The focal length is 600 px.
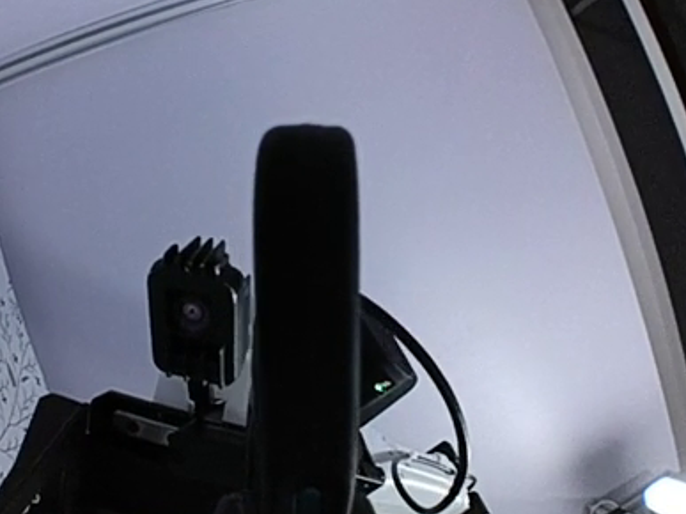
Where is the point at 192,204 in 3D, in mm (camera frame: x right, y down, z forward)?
(-214, -74, 839)

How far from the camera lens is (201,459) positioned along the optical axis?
23.1cm

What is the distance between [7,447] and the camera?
54.8 cm

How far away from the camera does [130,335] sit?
2.662 ft

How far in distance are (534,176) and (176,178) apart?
0.56 m

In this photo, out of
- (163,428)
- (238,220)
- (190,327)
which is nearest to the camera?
(190,327)

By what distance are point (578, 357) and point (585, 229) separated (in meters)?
0.21

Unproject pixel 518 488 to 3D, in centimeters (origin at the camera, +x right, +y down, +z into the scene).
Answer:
(29.1, 38.1, 92.3)

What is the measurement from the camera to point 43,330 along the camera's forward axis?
78.3cm

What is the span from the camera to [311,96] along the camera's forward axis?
0.88m

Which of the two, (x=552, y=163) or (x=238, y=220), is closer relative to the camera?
(x=238, y=220)

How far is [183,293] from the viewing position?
0.22 m

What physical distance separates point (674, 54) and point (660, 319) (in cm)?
119.6

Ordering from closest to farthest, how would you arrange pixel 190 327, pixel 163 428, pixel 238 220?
pixel 190 327, pixel 163 428, pixel 238 220

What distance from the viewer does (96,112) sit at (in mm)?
817

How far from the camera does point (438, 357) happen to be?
2.965 feet

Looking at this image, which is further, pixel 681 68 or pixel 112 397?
pixel 681 68

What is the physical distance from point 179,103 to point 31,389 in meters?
0.45

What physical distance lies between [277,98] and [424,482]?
60.9 centimetres

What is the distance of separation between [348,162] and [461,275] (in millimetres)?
871

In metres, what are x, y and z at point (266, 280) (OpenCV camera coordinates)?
(-0.008, 0.003, 0.066)

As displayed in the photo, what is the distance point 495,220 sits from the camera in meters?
0.93

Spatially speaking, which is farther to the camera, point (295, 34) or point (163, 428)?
point (295, 34)
